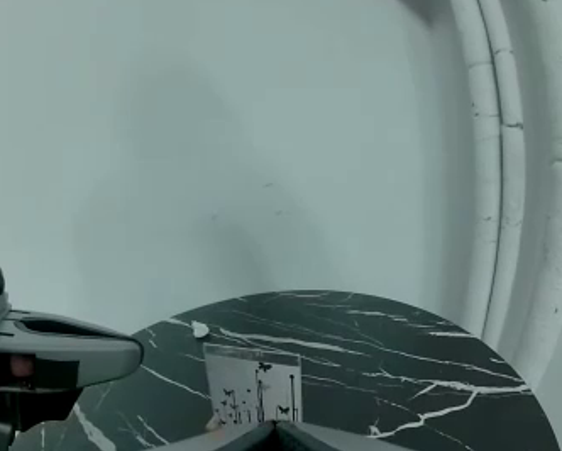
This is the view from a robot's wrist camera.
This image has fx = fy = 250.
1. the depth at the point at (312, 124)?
Maybe 27 inches.
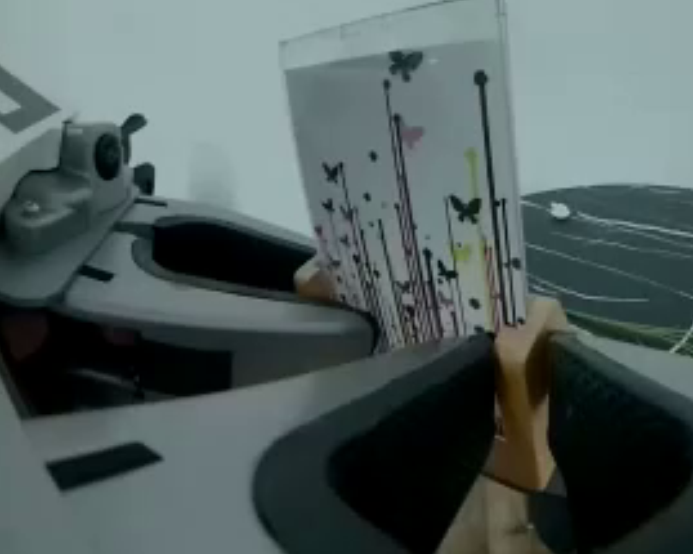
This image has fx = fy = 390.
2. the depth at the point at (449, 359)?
Maybe 4 inches.
